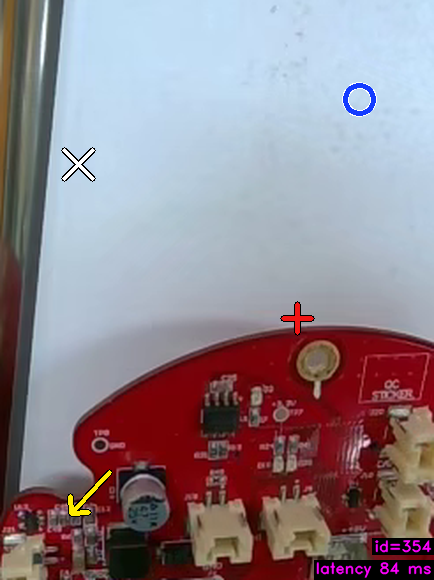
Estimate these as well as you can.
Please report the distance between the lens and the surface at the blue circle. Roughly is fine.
The surface at the blue circle is at a depth of 4 inches.
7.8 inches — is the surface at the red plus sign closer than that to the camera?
Yes.
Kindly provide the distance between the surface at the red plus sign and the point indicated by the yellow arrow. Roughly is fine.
The vector from the surface at the red plus sign to the point indicated by the yellow arrow has a length of 2 inches.
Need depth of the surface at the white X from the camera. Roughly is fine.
Measured from the camera, the surface at the white X is 4 inches away.
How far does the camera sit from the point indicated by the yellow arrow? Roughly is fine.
The point indicated by the yellow arrow sits 4 inches from the camera.
